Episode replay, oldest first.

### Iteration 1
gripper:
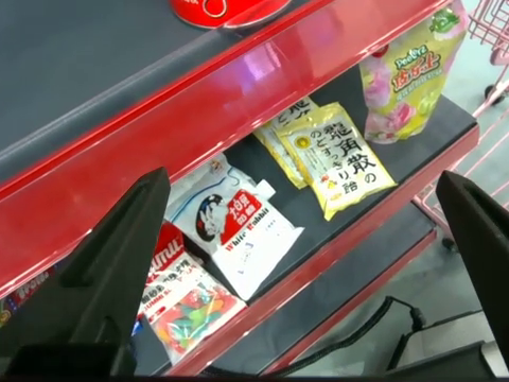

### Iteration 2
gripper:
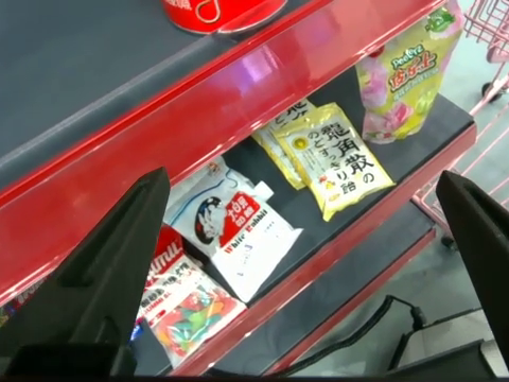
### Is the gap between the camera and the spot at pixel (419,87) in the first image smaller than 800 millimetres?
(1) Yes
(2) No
(1) Yes

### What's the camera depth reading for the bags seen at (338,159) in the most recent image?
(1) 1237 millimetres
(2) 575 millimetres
(2) 575 millimetres

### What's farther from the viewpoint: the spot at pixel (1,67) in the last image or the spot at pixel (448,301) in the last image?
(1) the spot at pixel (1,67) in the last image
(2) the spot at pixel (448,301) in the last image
(2) the spot at pixel (448,301) in the last image

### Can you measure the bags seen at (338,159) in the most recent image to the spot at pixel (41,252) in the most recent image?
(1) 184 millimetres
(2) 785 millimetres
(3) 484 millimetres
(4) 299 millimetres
(3) 484 millimetres

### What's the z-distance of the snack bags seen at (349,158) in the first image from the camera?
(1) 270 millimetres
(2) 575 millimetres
(2) 575 millimetres

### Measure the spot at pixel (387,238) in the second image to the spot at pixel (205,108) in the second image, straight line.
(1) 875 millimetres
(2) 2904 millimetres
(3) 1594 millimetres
(1) 875 millimetres

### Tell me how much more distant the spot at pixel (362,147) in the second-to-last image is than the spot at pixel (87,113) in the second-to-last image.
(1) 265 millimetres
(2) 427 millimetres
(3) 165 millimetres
(2) 427 millimetres

